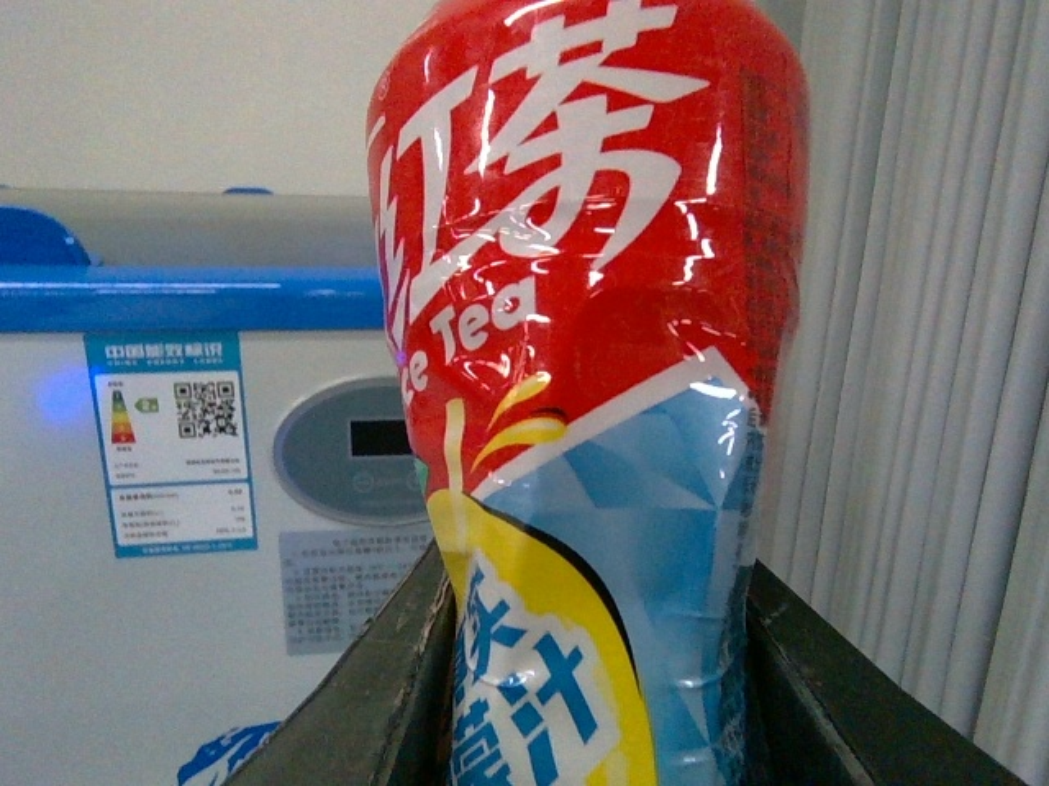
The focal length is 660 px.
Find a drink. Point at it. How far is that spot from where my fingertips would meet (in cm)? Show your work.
Where the fingertips would meet: pixel (576, 547), depth ≈ 10.0 cm
Drink: pixel (590, 410), depth ≈ 6.6 cm
Forward = object depth - fingertip depth = 6.6 - 10.0 = -3.4 cm
Right of the fingertips ≈ -0.1 cm
Down from the fingertips ≈ -2.2 cm
Total distance = √(forward² + right² + down²) = √((-3.4)² + (-0.1)² + (-2.2)²) = 4.1 cm
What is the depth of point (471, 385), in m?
0.071
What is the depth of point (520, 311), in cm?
6.9
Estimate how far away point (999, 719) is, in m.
0.509
